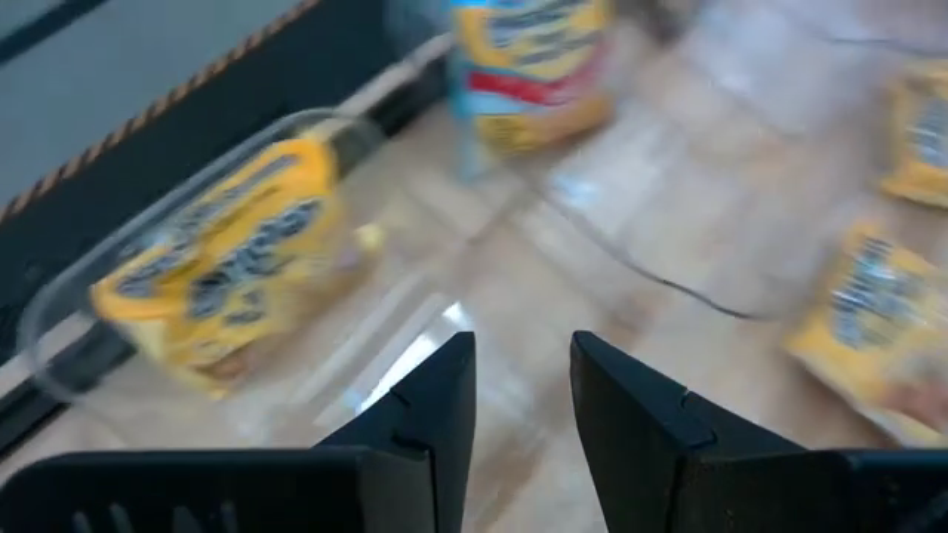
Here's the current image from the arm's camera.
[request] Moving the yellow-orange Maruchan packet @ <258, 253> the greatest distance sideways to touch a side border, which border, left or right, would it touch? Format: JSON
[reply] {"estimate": "right"}
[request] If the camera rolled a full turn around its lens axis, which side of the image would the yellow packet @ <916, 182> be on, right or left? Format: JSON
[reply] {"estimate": "right"}
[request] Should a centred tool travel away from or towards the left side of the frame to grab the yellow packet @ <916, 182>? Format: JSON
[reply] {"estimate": "away from"}
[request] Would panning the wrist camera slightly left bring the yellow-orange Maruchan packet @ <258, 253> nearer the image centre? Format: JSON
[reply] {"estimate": "yes"}
